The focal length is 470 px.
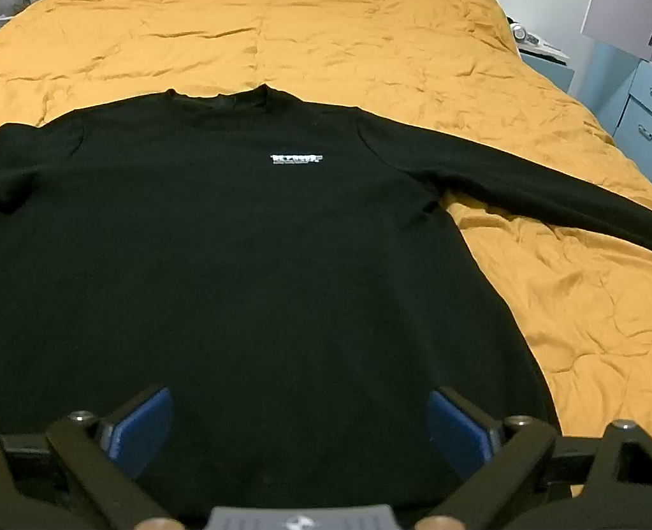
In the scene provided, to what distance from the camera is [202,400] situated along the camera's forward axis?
13.08 inches

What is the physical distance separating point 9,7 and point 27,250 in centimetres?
189.0

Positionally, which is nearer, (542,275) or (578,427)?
(578,427)

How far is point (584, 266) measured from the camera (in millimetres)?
494

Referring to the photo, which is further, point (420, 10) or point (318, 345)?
point (420, 10)

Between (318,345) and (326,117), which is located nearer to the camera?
(318,345)

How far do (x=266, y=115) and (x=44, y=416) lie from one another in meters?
0.535

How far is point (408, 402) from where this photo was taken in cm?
34.8

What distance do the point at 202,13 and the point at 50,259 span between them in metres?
1.166

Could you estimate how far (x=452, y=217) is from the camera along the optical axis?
1.815 ft

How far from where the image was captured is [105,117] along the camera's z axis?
651 mm

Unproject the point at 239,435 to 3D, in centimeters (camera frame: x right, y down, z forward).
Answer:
(-6.0, 11.9, 31.6)

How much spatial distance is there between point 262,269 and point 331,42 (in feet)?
3.027

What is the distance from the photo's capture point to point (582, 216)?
54.6cm

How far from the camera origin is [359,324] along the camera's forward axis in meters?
0.404

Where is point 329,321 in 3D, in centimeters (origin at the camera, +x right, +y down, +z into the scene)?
(0.3, 4.7, 40.5)

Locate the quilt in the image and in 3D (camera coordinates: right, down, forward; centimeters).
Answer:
(563, 297), at (24.4, 3.2, 45.2)

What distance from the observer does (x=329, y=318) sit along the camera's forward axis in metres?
0.407
